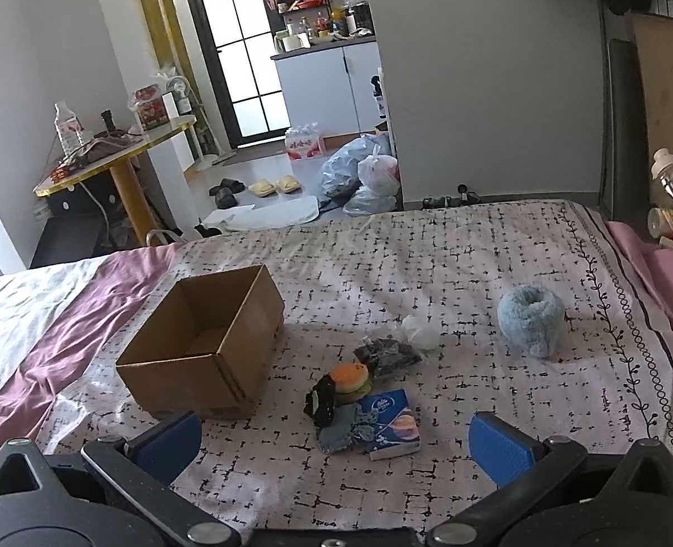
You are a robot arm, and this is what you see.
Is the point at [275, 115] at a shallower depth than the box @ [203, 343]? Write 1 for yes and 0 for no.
0
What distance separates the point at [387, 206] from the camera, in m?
1.88m
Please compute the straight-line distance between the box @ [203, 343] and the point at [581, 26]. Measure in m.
1.74m
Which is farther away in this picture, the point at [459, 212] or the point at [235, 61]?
the point at [235, 61]
